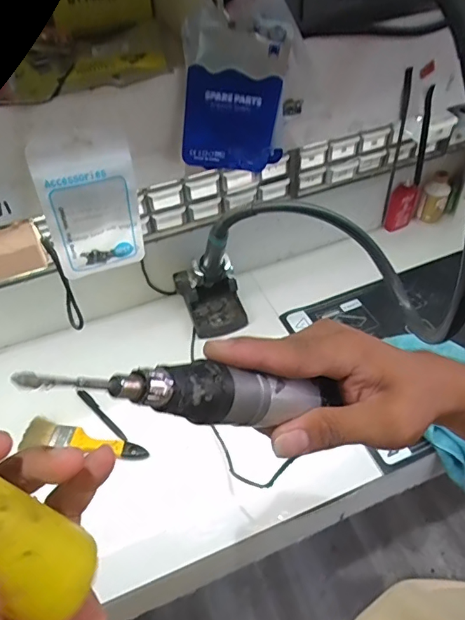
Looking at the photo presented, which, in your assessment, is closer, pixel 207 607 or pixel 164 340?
pixel 164 340

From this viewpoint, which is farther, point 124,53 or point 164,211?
point 164,211

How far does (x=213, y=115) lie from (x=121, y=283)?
21.07 inches

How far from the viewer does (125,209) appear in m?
0.42

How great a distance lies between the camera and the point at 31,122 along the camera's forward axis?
0.34m

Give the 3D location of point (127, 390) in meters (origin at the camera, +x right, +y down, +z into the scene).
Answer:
(-0.041, 0.031, 0.182)

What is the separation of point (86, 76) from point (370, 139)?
0.50 metres

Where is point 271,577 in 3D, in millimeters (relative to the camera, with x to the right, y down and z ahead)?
(106, 725, 1272)

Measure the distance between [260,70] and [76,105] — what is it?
139 millimetres

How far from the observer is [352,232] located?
61.4cm

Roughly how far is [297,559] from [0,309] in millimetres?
1028

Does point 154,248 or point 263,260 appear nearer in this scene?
point 154,248

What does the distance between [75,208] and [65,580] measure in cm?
29.7

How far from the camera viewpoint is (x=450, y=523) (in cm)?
134.6

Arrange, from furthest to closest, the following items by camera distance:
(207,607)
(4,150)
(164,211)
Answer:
(207,607), (164,211), (4,150)

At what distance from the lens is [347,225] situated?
0.61 metres

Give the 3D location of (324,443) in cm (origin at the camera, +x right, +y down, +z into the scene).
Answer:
(5.1, 7.4, 25.8)

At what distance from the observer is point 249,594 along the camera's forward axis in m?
1.23

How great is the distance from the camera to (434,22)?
36.9 centimetres

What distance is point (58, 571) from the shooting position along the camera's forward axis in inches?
6.68

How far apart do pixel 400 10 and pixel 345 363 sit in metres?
0.34

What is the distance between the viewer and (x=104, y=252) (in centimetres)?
44.0

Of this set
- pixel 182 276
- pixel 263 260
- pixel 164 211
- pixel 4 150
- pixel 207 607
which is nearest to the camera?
pixel 4 150
